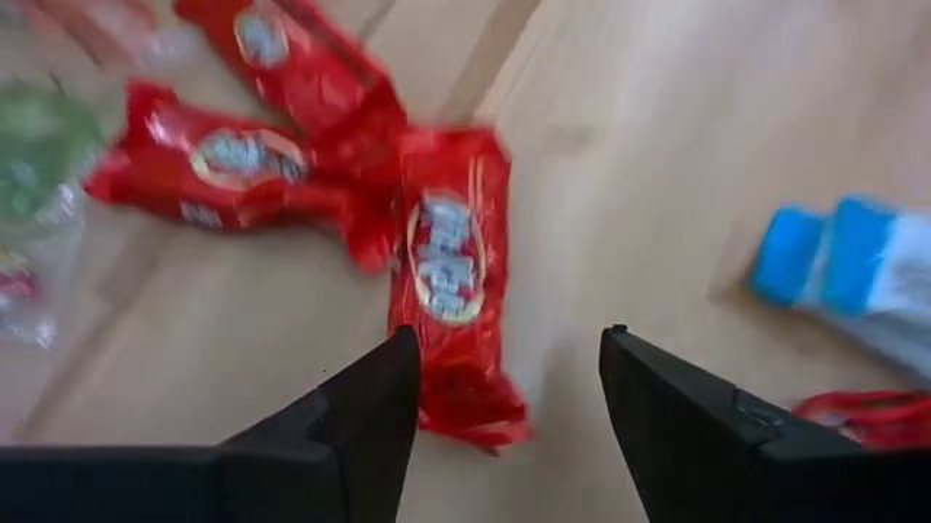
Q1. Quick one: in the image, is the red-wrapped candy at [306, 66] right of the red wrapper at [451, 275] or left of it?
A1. left

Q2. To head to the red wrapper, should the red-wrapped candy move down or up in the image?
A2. down

